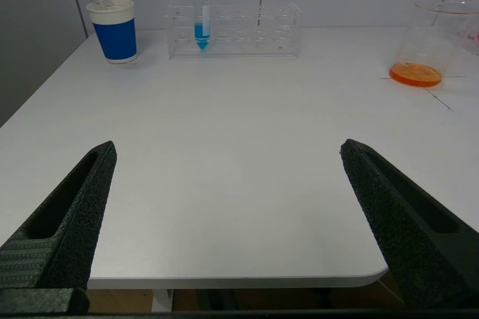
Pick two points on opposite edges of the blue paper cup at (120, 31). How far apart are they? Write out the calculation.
Physical size ≈ 6.3 cm
Opposite edges: (97, 33), (134, 30)
Apparent size = sqrt((134 - 97)^2 + (33 - 30)^2) = 37 px
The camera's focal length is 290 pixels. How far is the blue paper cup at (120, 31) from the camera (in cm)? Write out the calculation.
Distance = focal length * physical size / apparent size = 290 * 6.3 / 37 = 49.4 cm
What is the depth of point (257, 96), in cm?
42.1
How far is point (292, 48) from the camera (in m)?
0.534
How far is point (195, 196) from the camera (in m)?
0.281
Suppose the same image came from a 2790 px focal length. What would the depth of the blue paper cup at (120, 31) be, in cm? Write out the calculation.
Distance = focal length * physical size / apparent size = 2790 * 6.3 / 37 = 475.1 cm
